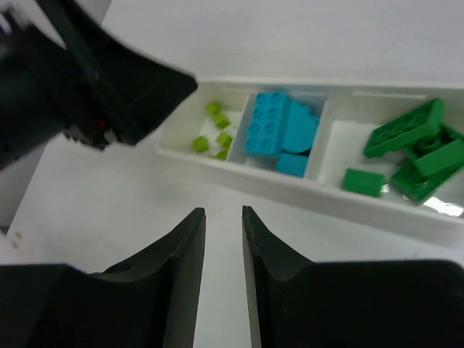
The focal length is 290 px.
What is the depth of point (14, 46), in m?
0.155
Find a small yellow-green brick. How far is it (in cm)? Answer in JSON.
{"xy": [200, 143], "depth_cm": 36.3}
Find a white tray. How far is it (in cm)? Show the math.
Position in the image: (351, 110)
Endpoints: (309, 209), (313, 85)
Size in the image = sqrt((313 - 309)^2 + (209 - 85)^2) = 124 px
Physical size ≈ 12.0 cm
Distance from the camera = focal length * physical size / size in the image = 290 * 12.0 / 124 = 28.1 cm
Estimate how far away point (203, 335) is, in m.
0.307
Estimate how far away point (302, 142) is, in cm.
26.8
